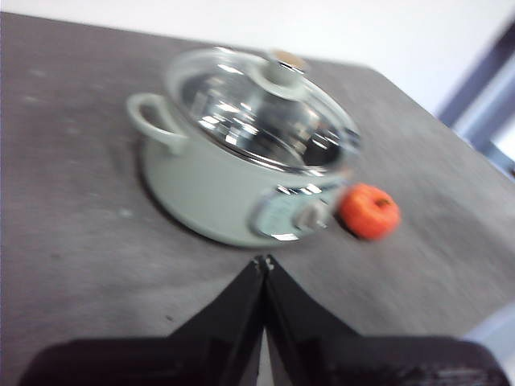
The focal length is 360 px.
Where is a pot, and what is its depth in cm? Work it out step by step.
Position in the image: (209, 193)
Edges: (171, 61), (313, 231)
Apparent span = √((313 - 171)² + (231 - 61)²) = 222 px
True span ≈ 24.2 cm
Distance = focal length × true span / apparent span = 360 × 24.2 / 222 = 39.2 cm
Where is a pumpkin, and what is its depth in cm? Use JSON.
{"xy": [369, 211], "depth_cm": 50.3}
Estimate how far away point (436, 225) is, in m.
0.622
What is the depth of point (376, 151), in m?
0.750
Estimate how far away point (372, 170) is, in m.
0.687
